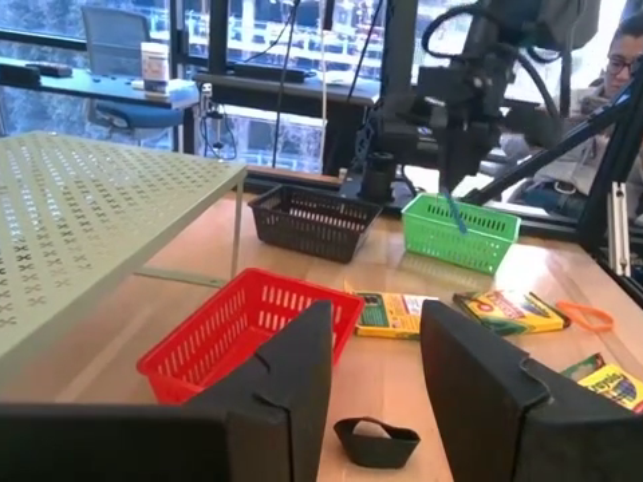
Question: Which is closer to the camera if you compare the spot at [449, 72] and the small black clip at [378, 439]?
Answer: the small black clip at [378, 439]

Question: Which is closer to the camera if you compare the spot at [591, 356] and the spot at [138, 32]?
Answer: the spot at [591, 356]

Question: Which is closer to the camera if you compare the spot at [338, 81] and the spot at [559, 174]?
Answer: the spot at [338, 81]

